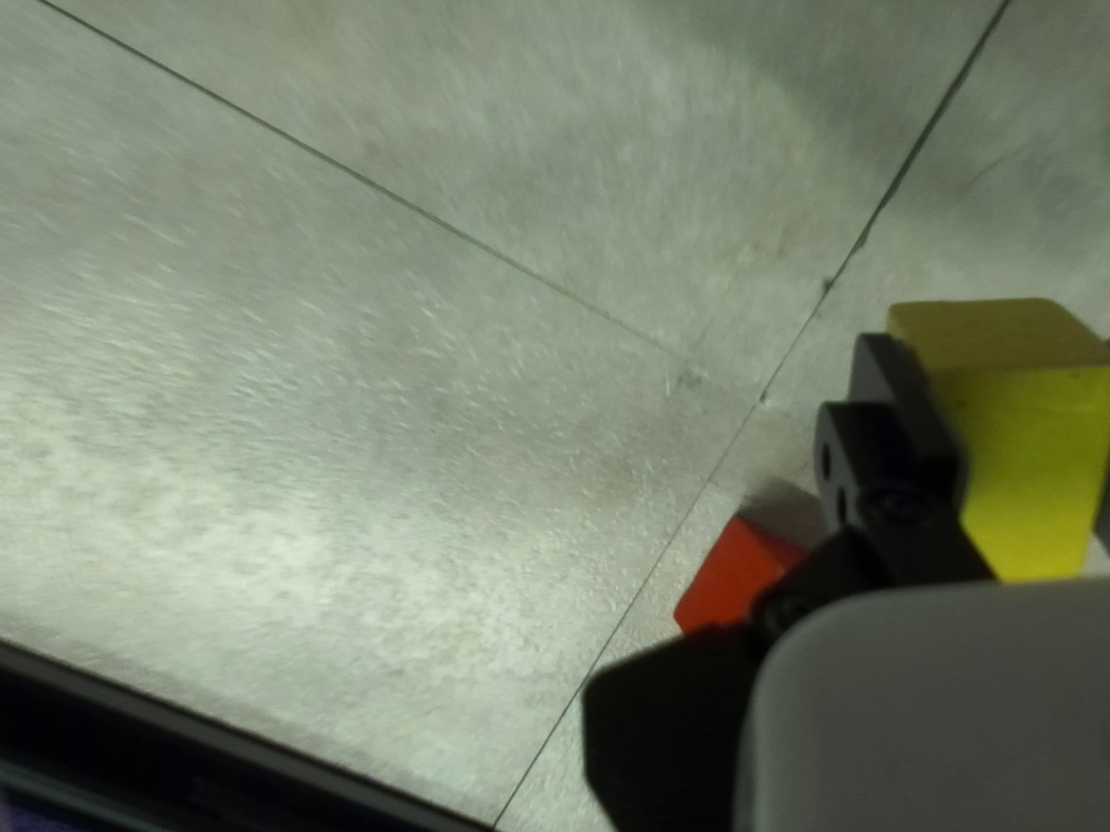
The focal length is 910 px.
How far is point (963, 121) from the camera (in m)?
0.260
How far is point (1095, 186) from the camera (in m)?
0.271
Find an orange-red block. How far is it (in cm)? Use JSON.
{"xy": [753, 555], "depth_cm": 27.0}
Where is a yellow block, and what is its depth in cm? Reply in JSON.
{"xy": [1026, 376], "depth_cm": 14.5}
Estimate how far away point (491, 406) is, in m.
0.266
